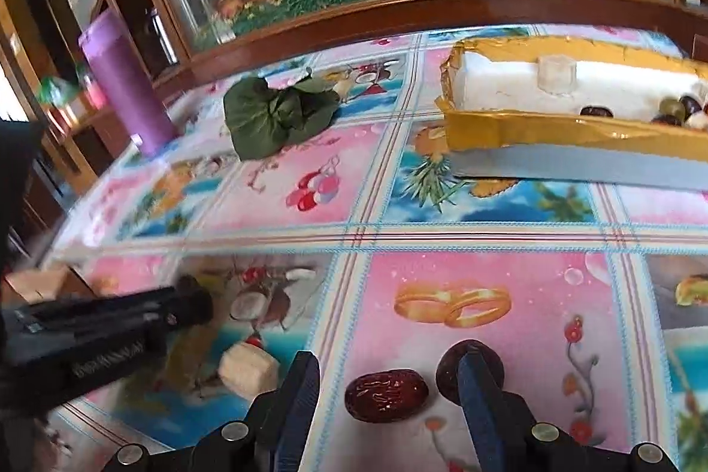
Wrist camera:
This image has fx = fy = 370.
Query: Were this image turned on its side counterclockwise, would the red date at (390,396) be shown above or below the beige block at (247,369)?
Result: Above.
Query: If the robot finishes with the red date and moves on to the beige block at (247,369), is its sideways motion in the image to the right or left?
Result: Left.
